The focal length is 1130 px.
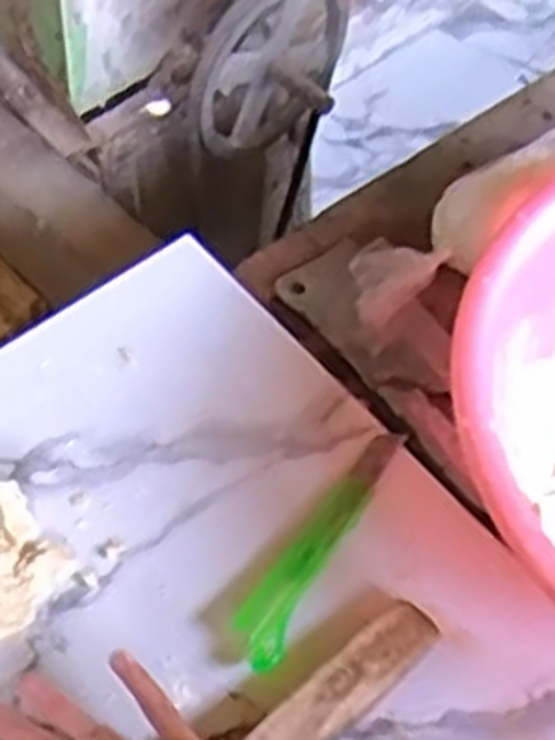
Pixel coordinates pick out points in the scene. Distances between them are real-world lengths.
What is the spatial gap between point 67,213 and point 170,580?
1.765 ft

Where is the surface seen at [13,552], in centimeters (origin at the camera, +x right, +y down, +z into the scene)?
(-16.0, 11.1, 67.4)

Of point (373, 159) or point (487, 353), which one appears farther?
point (373, 159)

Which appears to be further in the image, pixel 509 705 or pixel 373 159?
pixel 373 159

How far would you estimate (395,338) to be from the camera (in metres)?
0.803

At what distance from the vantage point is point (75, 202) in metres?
1.129

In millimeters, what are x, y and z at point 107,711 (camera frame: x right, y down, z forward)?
(-97, 195, 631)

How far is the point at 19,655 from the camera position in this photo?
0.649 meters

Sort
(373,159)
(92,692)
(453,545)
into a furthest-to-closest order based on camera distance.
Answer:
(373,159) → (453,545) → (92,692)

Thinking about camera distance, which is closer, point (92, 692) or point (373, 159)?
point (92, 692)

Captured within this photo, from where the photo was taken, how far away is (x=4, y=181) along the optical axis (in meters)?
1.148

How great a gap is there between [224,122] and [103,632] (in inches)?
26.61

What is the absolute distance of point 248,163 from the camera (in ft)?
4.338

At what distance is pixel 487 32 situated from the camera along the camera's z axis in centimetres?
232.5

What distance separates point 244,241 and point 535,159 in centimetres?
53.9

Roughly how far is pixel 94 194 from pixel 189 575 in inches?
22.41

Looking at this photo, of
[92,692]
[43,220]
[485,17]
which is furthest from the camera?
[485,17]

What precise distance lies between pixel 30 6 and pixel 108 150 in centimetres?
15.2

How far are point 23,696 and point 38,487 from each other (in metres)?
0.158

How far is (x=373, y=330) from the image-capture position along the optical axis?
2.637 ft

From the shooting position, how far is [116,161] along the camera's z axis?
1.154 metres

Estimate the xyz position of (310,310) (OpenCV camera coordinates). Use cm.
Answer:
(2.2, -4.2, 81.9)

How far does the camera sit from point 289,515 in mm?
708
